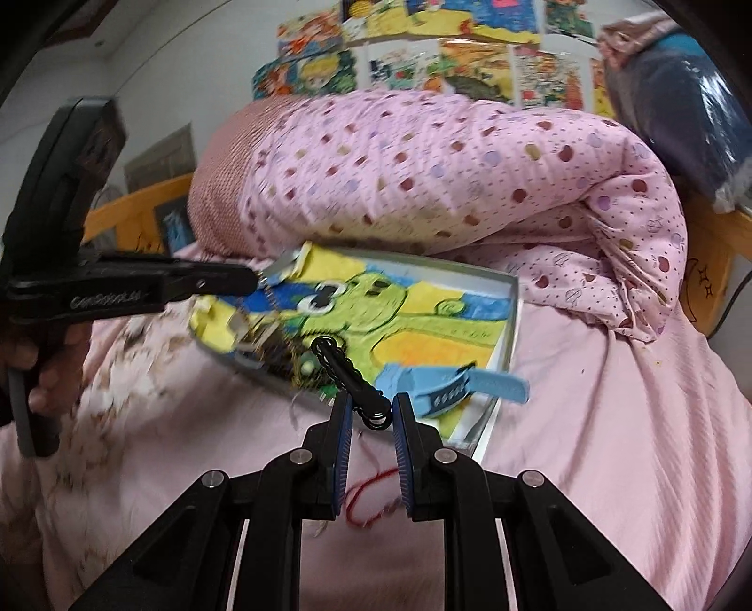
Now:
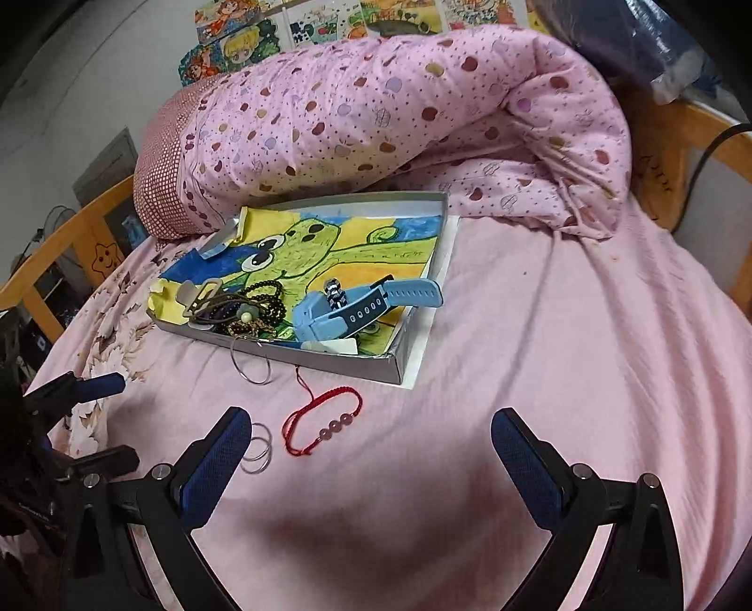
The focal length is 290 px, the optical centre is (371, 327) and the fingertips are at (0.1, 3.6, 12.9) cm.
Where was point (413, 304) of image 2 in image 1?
[496, 395]
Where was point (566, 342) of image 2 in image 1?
[616, 443]
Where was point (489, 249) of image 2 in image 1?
[553, 342]
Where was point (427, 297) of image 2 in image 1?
[513, 392]
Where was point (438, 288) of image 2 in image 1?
[526, 387]
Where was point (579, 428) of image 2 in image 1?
[616, 515]
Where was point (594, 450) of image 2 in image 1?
[627, 535]
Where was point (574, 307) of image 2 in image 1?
[623, 408]
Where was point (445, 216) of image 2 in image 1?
[516, 302]
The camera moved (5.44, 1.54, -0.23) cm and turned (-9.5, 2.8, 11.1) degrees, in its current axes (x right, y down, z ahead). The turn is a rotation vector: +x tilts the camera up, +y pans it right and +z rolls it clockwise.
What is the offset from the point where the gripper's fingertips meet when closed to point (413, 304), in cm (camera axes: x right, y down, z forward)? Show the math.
Same point in image 1: (496, 395)
Lens distortion: too large to triangulate
Depth by eye ≈ 19.7 cm
Right of the camera = (x − centre x) × depth / focal length = (413 − 371) × 19.7 / 290 = 2.9 cm
Down from the camera = (y − centre y) × depth / focal length = (304 − 327) × 19.7 / 290 = -1.6 cm
Offset = (right, down, depth) − fingertips = (2.9, -1.6, 19.7) − (0.1, 3.6, 12.9) = (2.8, -5.2, 6.8) cm
If I closed now, would that point be between the fingertips? no
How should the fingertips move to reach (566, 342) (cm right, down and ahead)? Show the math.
Same point in image 1: (616, 443)
Lens distortion: too large to triangulate
Depth by eye ≈ 17.1 cm
Right of the camera ≈ 13.8 cm
Down from the camera ≈ 1.1 cm
Offset = (right, down, depth) − fingertips = (13.8, 1.1, 17.1) − (0.1, 3.6, 12.9) = (13.7, -2.5, 4.2) cm
If I closed now, would that point be between the fingertips? no
